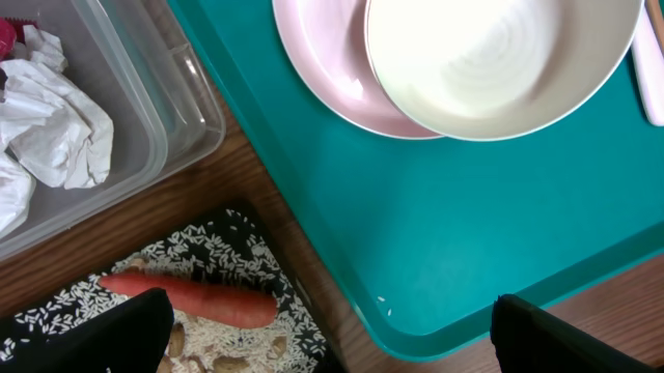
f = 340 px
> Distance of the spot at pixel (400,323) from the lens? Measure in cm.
roughly 28.5 cm
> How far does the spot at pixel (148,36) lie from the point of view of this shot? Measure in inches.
roughly 8.5 in
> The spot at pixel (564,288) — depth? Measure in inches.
roughly 10.6 in
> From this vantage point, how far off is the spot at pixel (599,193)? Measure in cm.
roughly 26.1 cm
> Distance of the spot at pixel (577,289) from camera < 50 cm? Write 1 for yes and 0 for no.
1
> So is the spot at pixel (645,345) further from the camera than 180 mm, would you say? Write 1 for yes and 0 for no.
1
